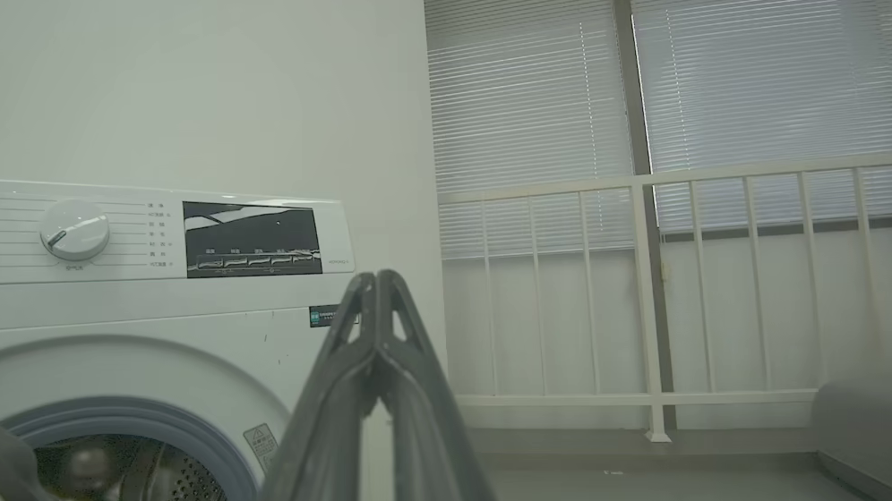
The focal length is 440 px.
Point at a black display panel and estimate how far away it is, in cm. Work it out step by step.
Position in the image: (252, 240)
Edges: (185, 240), (316, 236)
Apparent span = sqrt((316 - 185)^2 + (240 - 236)^2) = 131 px
True span: about 14.5 cm
Depth = focal length * true span / apparent span = 440 * 14.5 / 131 = 48.7 cm
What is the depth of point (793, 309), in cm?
131.2
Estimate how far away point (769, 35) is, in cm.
129.4
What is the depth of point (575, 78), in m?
1.456
